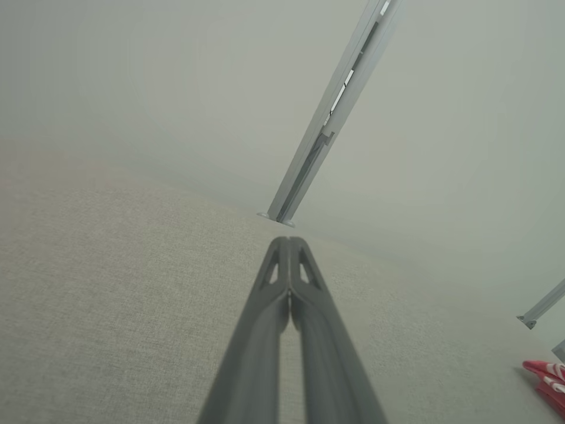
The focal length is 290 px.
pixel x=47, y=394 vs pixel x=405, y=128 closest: pixel x=47, y=394
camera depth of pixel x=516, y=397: 33 cm
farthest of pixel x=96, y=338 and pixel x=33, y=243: pixel x=33, y=243
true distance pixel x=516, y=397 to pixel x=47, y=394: 49 cm
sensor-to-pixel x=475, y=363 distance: 36 cm
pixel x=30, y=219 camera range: 26 cm
